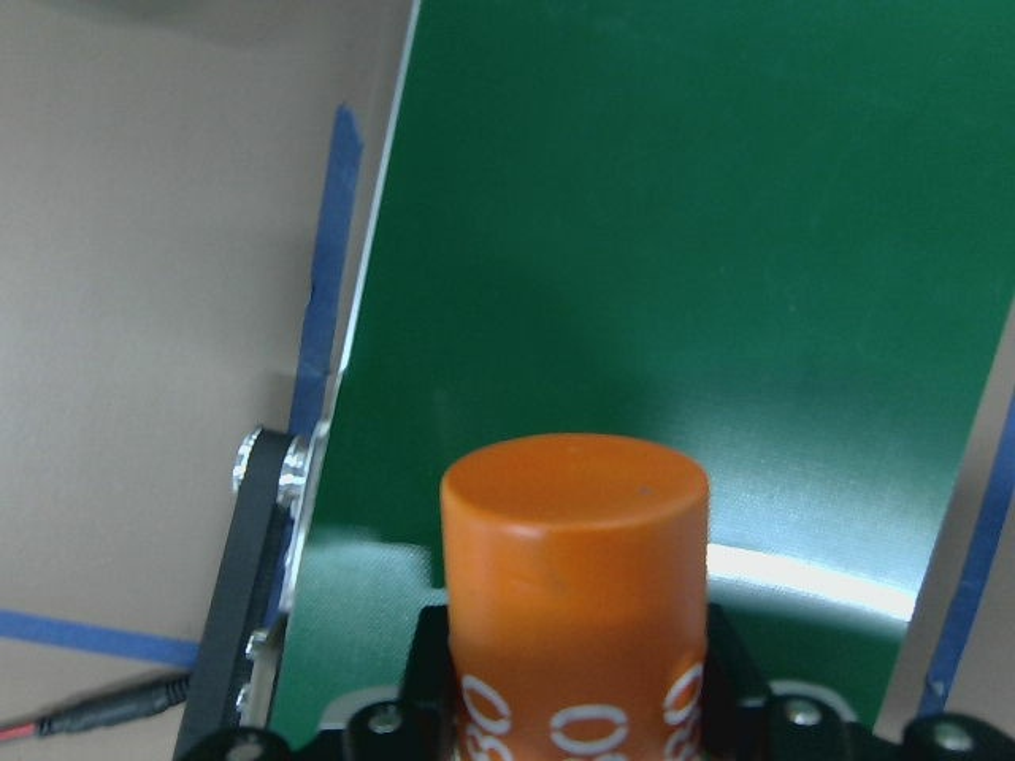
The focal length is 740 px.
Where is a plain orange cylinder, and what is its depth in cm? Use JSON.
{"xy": [576, 531], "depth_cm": 11.3}
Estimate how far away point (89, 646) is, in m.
0.250
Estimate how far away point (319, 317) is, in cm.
23.6
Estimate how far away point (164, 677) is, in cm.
25.1
